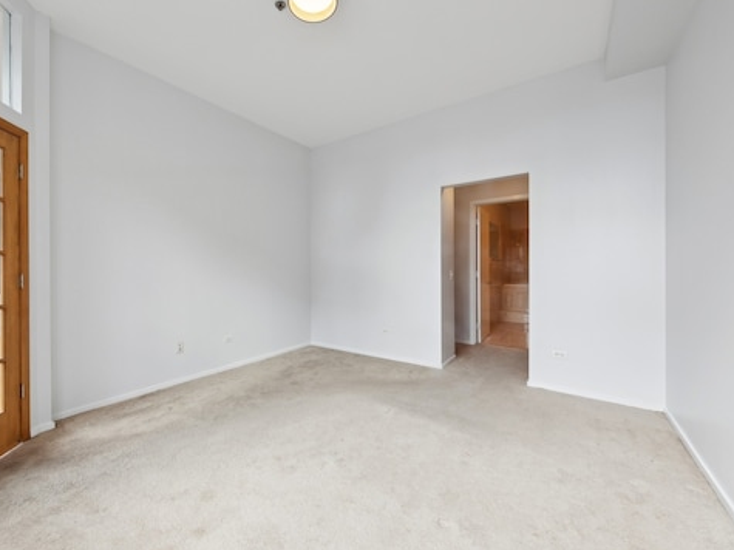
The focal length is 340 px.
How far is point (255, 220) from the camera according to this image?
13.8 feet

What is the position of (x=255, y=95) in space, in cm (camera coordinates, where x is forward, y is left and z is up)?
(349, 125, 199)

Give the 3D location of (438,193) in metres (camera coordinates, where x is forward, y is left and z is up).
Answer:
(4.19, -0.80, 1.00)

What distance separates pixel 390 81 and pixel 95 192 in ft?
9.83

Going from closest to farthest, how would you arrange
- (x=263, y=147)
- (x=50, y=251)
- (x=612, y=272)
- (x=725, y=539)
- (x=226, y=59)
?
(x=725, y=539) < (x=50, y=251) < (x=226, y=59) < (x=612, y=272) < (x=263, y=147)

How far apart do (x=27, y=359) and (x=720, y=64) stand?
4.68 metres

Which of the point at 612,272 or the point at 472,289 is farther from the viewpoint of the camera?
the point at 472,289

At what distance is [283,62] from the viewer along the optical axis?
2976mm

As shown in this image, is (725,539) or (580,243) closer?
(725,539)

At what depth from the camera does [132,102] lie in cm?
281

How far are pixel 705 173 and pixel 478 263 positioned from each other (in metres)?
3.45

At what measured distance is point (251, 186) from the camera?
413cm

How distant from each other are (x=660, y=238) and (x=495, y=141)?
1704 millimetres

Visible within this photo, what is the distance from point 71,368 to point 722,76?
473 centimetres

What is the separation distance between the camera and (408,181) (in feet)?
14.4

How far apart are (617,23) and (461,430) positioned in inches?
124

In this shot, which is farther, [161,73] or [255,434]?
[161,73]

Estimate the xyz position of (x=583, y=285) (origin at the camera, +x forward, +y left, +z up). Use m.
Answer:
(3.51, -1.98, -0.08)

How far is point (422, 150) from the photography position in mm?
4288

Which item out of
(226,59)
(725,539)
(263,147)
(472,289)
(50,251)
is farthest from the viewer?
(472,289)

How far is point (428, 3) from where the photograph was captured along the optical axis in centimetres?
243

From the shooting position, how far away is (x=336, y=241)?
501cm

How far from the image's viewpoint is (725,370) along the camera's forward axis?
2.07 m
